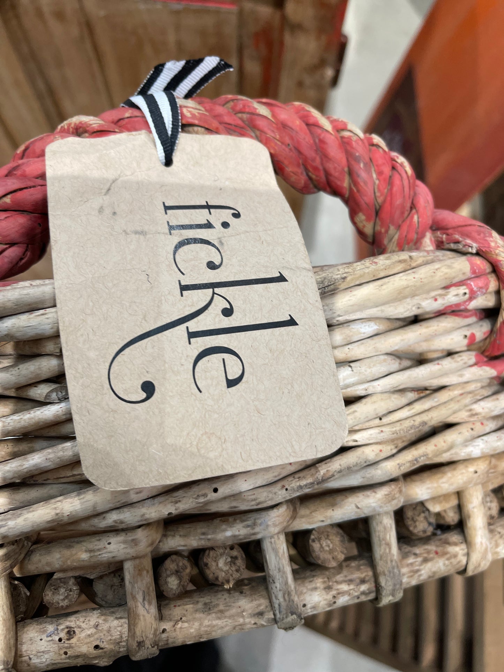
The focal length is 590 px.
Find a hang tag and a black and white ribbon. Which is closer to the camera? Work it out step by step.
Hang tag: pixel (185, 312), depth ≈ 13.2 cm
Black and white ribbon: pixel (167, 96), depth ≈ 15.5 cm
Depths: 13.2 < 15.5
Closer: hang tag
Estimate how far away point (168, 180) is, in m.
0.146
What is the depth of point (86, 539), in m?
0.137
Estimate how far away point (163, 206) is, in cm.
14.1
